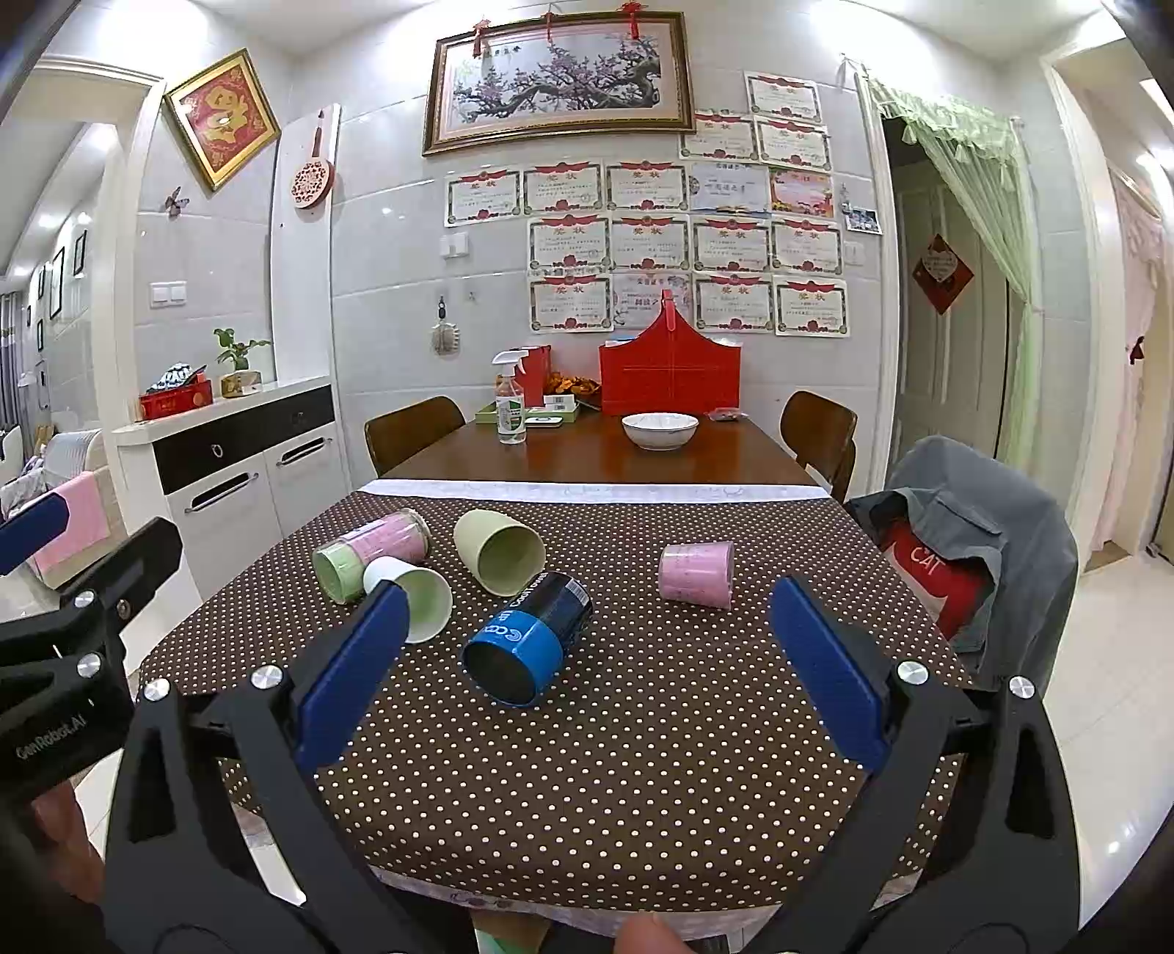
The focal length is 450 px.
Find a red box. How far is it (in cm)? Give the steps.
Location: (670, 378)
Opposite edges: (598, 354), (740, 352)
Apparent size = √((740 - 598)² + (354 - 352)²) = 142 px
Physical size ≈ 41.8 cm
Distance from the camera = focal length × physical size / apparent size = 450 × 41.8 / 142 = 132.5 cm
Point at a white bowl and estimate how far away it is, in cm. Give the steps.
Location: (658, 430)
Opposite edges: (624, 431), (695, 431)
Apparent size = 695 - 624 = 71 px
Physical size ≈ 15.0 cm
Distance from the camera = focal length × physical size / apparent size = 450 × 15.0 / 71 = 95.1 cm
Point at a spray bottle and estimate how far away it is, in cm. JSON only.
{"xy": [511, 408], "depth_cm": 103.6}
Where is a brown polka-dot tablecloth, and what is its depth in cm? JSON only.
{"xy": [660, 748], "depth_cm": 26.2}
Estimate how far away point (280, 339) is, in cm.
156.9
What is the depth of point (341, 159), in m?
1.353
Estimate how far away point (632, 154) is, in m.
1.278
